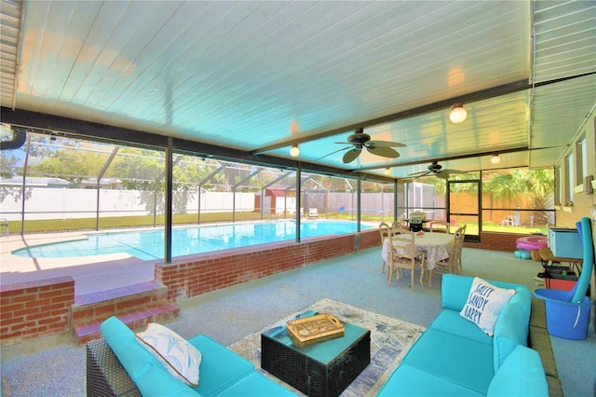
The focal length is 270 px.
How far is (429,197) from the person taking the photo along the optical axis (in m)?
10.6

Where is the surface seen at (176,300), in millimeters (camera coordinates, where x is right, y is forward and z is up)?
(-1783, 3916, -1496)

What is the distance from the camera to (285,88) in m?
2.55

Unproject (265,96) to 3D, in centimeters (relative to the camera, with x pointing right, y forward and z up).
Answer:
(-33, 272, 104)

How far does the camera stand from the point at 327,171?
7418mm

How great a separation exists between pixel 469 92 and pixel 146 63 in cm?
292

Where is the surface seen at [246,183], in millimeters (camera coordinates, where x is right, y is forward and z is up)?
(-2360, 12188, 702)

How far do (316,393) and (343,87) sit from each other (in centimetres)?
255

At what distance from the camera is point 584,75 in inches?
80.1

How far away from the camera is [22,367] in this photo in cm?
238

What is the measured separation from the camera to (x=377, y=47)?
186cm

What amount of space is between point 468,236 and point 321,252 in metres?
5.43

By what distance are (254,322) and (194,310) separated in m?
1.00

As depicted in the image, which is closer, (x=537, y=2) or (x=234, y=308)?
(x=537, y=2)

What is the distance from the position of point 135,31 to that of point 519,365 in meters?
2.71

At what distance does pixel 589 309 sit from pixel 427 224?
7.08 meters

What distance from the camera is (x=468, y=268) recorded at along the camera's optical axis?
597cm

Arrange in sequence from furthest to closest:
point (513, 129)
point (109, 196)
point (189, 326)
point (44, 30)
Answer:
point (109, 196) → point (513, 129) → point (189, 326) → point (44, 30)

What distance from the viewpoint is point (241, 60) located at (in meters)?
2.02

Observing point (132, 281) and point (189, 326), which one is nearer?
point (189, 326)

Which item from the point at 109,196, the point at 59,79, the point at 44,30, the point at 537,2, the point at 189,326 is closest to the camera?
the point at 537,2

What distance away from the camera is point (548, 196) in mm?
7664
